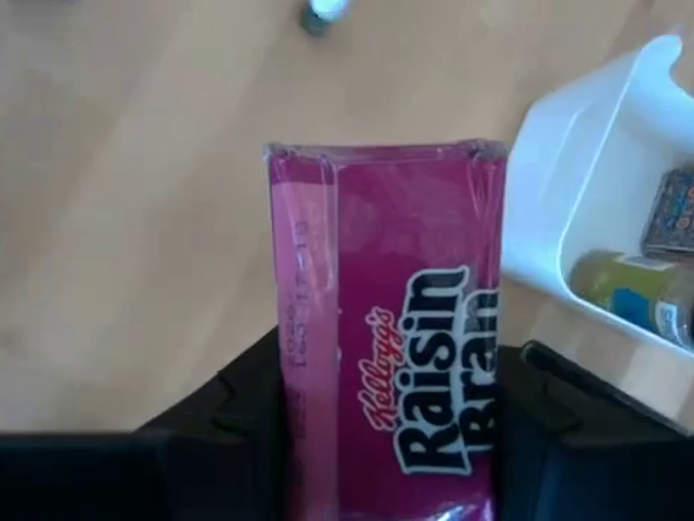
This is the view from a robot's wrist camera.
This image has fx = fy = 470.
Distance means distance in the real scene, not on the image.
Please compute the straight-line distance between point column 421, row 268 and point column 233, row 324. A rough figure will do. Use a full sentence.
The actual distance between point column 421, row 268 and point column 233, row 324 is close to 8 inches.
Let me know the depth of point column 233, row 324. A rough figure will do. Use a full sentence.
The z-distance from the camera to point column 233, row 324 is 10 inches.
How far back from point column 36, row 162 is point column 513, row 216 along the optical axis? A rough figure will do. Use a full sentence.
The front-to-back separation from point column 36, row 162 back to point column 513, row 216 is 2 inches.
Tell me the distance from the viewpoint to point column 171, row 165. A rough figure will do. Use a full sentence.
Looking through the camera, point column 171, row 165 is about 10 inches away.
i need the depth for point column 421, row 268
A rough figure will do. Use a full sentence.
In this image, the depth of point column 421, row 268 is roughly 3 inches.
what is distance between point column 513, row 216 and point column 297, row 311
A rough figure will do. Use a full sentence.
The estimated distance from point column 297, row 311 to point column 513, row 216 is 9 inches.
